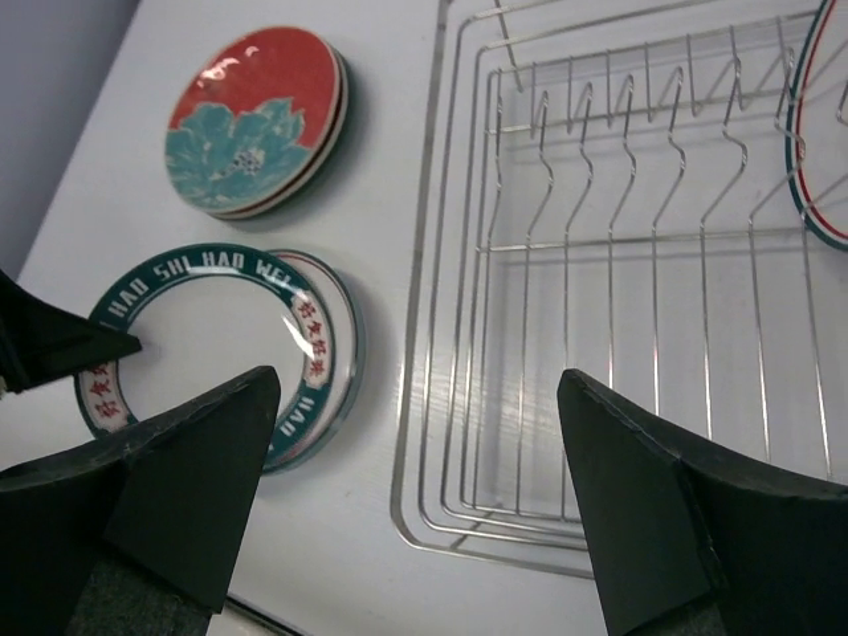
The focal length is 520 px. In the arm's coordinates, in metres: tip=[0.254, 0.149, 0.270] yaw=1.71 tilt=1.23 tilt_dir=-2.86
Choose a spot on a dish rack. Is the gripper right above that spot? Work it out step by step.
Dish rack: pixel (611, 225)
Going straight down, the gripper lands at: (562, 448)
Gap right in the image ≈ 0.050 m
Gap up in the image ≈ 0.163 m
Image right, in the arm's axes = (cos(yaw), sin(yaw)) = (cos(1.71), sin(1.71)) = (-0.139, 0.990)
Image up, in the arm's axes = (-sin(yaw), cos(yaw)) = (-0.990, -0.139)
Move = gap right × image right + gap up × image up = 0.050 × (-0.139, 0.990) + 0.163 × (-0.990, -0.139) = (-0.168, 0.027) m
Goal = tip + move = (0.254, 0.149) + (-0.168, 0.027) = (0.086, 0.176) m
Length of the move = √((-0.168)² + 0.027²) = 0.170 m
Lined up (within 0.02 m)? 0.170 ≥ 0.02, so no
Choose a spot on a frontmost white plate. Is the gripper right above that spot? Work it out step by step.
Frontmost white plate: pixel (349, 330)
Going straight down, the gripper lands at: (562, 448)
Gap right in the image ≈ -0.158 m
Gap up in the image ≈ 0.093 m
Image right, in the arm's axes = (cos(yaw), sin(yaw)) = (cos(1.71), sin(1.71)) = (-0.139, 0.990)
Image up, in the arm's axes = (-sin(yaw), cos(yaw)) = (-0.990, -0.139)
Move = gap right × image right + gap up × image up = -0.158 × (-0.139, 0.990) + 0.093 × (-0.990, -0.139) = (-0.070, -0.169) m
Goal = tip + move = (0.254, 0.149) + (-0.070, -0.169) = (0.184, -0.020) m
Length of the move = √((-0.070)² + (-0.169)²) = 0.183 m
Lined up (within 0.02 m)? 0.183 ≥ 0.02, so no
